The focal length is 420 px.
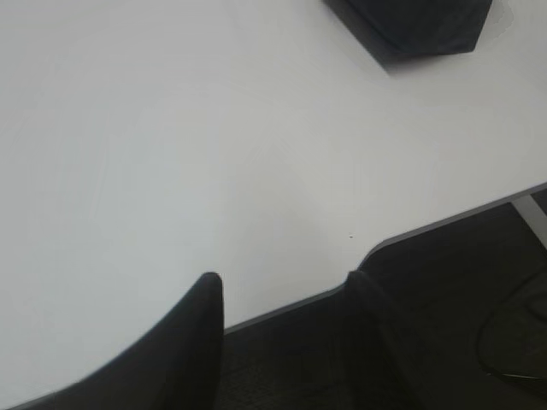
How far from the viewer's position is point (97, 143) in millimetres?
432

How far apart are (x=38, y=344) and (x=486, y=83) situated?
48.1 centimetres

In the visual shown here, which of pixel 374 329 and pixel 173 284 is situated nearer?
pixel 374 329

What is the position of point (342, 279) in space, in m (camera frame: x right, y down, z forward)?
(0.056, 0.072, 0.342)

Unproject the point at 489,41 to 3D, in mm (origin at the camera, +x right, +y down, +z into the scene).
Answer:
(241, -168, 475)

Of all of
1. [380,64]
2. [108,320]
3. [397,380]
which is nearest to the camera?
[397,380]

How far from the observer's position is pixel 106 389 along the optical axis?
0.217 ft

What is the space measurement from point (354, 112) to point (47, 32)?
395 millimetres

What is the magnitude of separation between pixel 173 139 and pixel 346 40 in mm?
231

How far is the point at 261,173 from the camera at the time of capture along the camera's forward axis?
0.40 m

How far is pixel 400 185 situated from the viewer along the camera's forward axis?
38.4cm

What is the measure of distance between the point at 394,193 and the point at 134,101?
0.29m

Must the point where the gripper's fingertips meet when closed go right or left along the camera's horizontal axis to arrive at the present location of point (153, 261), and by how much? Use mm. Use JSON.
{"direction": "left", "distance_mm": 105}

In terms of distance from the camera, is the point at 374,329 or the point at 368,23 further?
the point at 368,23

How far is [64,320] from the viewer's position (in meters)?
0.34

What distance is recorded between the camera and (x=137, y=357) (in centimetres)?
7.6

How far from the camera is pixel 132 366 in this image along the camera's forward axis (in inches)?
2.89

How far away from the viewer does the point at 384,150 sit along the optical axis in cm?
40.7

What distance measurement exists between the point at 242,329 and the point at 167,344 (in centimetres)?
25.8

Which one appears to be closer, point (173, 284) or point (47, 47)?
point (173, 284)

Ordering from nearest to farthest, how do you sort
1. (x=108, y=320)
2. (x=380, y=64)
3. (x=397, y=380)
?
(x=397, y=380) < (x=108, y=320) < (x=380, y=64)

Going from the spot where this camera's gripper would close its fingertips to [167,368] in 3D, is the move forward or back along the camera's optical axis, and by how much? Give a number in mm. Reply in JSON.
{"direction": "back", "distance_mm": 48}

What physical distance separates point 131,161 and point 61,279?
0.12 m

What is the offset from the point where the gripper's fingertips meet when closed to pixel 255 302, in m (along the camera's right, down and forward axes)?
(-0.017, 0.058, 0.215)

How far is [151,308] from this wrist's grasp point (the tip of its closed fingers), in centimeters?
24.9

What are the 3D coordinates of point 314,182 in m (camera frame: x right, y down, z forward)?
(0.038, -0.008, 0.392)

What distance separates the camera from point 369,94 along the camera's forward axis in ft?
1.46
